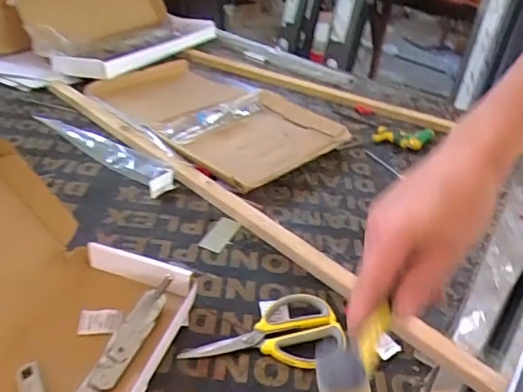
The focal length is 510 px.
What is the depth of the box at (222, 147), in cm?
92.4
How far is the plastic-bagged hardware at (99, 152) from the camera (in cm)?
78.6
